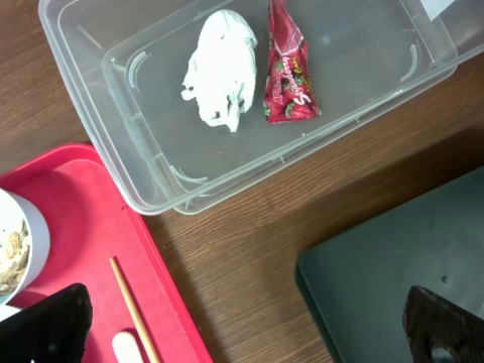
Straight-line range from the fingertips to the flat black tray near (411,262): 27.6 cm.
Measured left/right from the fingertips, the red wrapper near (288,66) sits 3.8 cm right.
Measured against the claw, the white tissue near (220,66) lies left.
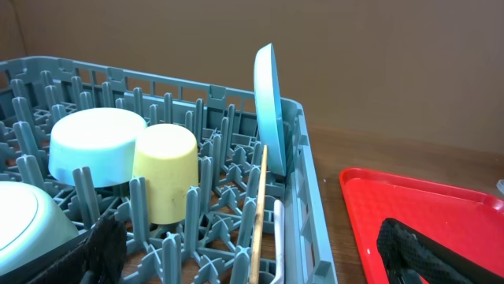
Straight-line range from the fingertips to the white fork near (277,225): 21.0 cm.
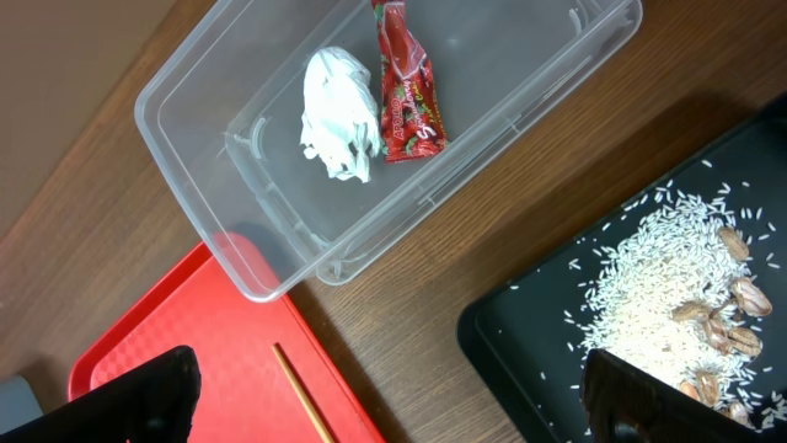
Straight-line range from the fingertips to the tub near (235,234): 22.3 cm.
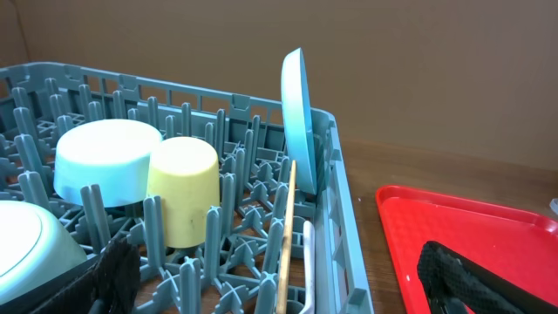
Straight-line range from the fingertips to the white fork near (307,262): 20.2 cm.
